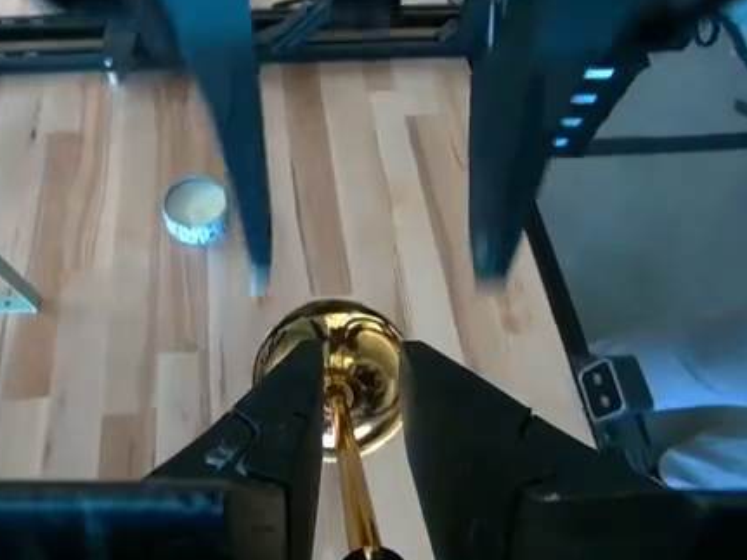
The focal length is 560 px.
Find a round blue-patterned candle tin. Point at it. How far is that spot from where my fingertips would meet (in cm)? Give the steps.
Where the fingertips would meet: pixel (362, 379), depth ≈ 11.0 cm
Round blue-patterned candle tin: pixel (196, 200), depth ≈ 52.7 cm
Ahead = object depth - fingertip depth = 52.7 - 11.0 = 41.7 cm
Right of the fingertips ≈ -11.7 cm
Down from the fingertips ≈ -9.5 cm
Total distance = √(ahead² + right² + down²) = √(41.7² + (-11.7)² + (-9.5)²) = 44.3 cm
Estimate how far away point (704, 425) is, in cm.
112.9
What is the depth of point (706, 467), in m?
1.033
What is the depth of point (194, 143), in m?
0.599
